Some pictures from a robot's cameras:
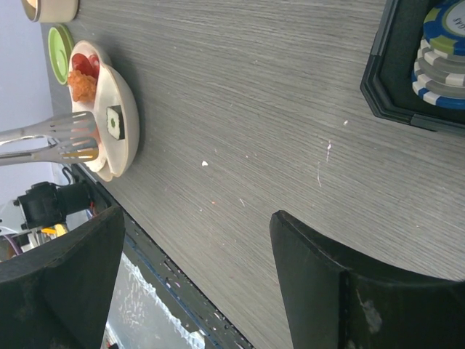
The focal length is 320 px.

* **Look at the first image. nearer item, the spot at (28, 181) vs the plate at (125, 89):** the plate at (125, 89)
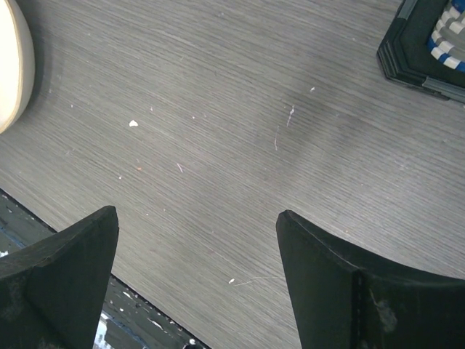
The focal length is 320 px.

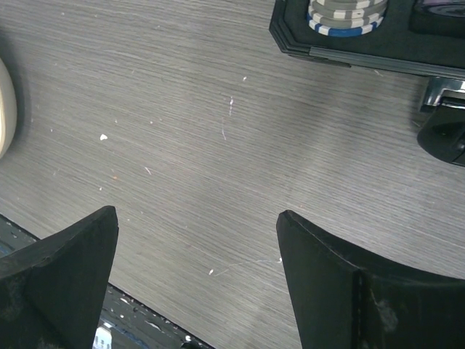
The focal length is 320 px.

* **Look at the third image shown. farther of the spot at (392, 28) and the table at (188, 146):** the table at (188, 146)
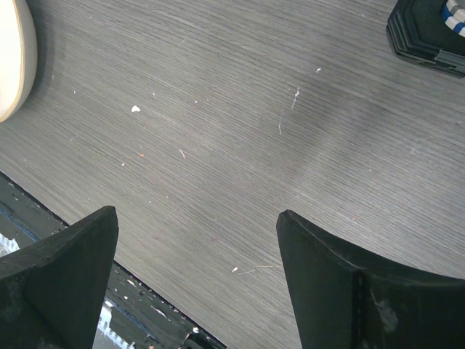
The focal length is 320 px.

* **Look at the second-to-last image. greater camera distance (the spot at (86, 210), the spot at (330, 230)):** the spot at (86, 210)
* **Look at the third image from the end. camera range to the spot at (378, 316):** 6.8cm
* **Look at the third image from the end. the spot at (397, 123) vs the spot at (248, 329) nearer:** the spot at (397, 123)
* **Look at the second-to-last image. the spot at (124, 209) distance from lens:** 35.1cm
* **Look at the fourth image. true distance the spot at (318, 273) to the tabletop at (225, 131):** 18.9cm
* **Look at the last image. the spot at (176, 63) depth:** 27.3cm
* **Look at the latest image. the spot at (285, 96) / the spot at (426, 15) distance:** 10.5cm
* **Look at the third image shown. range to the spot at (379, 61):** 17.4cm
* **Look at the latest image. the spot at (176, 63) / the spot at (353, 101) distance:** 14.8cm
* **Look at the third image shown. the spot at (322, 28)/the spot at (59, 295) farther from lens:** the spot at (322, 28)
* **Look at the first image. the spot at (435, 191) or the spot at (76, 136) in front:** the spot at (435, 191)
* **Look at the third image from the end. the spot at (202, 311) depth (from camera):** 33.9cm
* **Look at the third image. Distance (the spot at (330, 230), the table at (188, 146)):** 14.6cm
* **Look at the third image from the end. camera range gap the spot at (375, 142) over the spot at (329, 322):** 14.6cm
